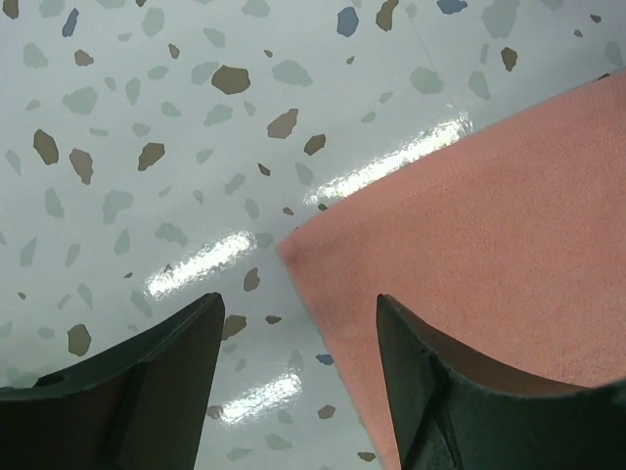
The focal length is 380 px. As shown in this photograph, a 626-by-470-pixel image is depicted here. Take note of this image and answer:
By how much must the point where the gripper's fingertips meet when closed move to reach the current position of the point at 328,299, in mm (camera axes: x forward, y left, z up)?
(68, -13, -10)

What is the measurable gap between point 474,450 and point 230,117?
19.6cm

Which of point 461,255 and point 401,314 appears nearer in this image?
point 401,314

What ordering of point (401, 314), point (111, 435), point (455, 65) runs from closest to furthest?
point (111, 435) < point (401, 314) < point (455, 65)

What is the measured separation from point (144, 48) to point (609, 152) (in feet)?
0.865

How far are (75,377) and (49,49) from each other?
219mm

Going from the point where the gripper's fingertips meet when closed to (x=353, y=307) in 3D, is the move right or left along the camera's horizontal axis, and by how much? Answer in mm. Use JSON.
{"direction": "right", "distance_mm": 28}

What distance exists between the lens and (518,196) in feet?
0.688

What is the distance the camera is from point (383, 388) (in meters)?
0.218

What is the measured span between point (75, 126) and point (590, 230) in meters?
0.295

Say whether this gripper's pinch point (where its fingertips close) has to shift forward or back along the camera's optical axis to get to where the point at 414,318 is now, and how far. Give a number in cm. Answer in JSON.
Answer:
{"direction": "back", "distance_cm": 3.3}

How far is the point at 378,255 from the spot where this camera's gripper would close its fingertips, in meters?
0.079

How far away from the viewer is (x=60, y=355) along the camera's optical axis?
0.222 metres

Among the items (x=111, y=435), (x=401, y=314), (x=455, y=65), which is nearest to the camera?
(x=111, y=435)

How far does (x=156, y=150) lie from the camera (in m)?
0.213

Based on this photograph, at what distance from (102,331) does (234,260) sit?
89 mm

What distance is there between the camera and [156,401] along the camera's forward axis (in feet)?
0.282

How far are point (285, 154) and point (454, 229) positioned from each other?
103 mm

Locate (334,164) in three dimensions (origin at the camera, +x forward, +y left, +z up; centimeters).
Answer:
(21.1, -0.8, 4.0)

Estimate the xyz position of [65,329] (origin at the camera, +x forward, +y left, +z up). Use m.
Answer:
(0.221, 0.149, -0.053)

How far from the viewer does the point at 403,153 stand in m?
0.210

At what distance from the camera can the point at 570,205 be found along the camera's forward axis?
20.9 centimetres

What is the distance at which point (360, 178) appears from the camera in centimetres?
21.1

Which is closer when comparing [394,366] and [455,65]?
[394,366]

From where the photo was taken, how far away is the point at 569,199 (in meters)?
0.209

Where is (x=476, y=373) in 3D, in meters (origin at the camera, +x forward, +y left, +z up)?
(0.074, -0.031, -0.026)

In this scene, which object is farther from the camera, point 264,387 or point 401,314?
point 264,387
